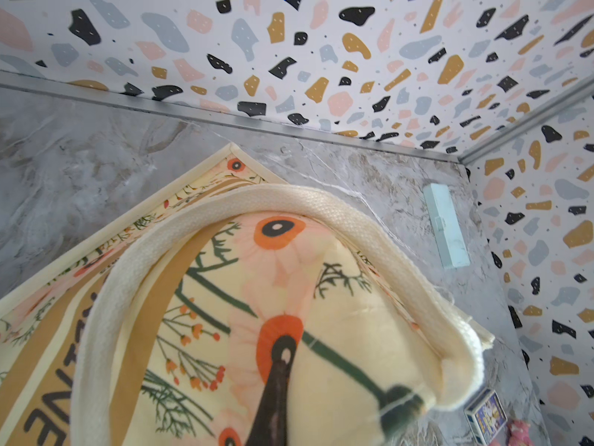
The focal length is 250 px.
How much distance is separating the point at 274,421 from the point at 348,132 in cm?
59.0

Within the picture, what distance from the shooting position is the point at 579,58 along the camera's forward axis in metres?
0.499

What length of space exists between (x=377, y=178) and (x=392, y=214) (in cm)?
8.3

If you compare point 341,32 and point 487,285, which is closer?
point 341,32

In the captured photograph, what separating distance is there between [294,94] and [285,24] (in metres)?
0.118

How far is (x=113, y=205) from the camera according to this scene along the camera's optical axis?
0.341m

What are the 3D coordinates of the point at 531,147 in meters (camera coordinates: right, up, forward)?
(0.617, 0.186, 0.673)

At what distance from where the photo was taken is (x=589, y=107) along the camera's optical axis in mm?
588

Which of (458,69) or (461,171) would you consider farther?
(461,171)

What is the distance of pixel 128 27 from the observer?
0.325m

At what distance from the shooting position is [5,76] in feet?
1.110

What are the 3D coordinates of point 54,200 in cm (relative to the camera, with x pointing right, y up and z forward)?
(-31.1, 2.7, 31.5)

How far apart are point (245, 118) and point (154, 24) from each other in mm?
185

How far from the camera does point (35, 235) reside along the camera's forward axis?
0.296 metres

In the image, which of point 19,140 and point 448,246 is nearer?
point 19,140

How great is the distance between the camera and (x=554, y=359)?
2.049ft

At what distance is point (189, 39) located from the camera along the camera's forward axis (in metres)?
0.350

